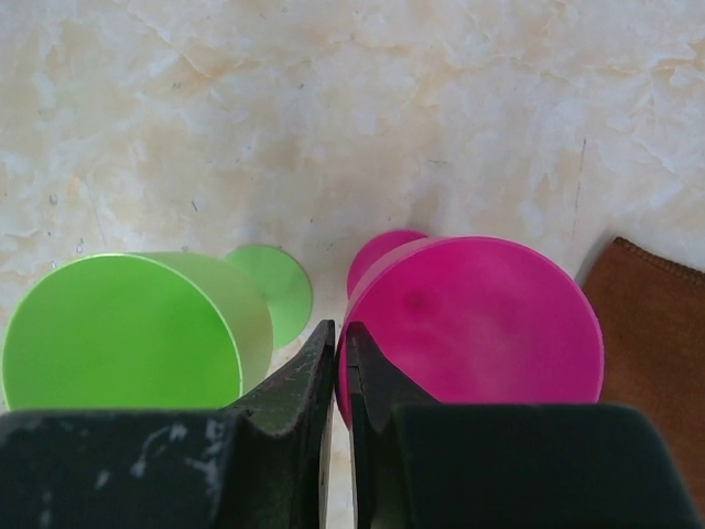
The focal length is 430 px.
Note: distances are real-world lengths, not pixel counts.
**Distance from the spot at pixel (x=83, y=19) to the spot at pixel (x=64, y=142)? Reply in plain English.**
Approximately 8.5 centimeters.

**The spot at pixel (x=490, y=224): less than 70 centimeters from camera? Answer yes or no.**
Yes

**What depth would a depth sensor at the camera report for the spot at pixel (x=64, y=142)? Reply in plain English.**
Its depth is about 30.3 centimeters.

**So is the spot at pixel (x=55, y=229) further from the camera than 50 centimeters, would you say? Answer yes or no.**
No

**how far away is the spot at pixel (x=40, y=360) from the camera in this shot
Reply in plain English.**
About 15.3 centimeters from the camera.

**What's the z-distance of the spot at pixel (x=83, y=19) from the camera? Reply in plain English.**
It's roughly 29.5 centimeters from the lens.

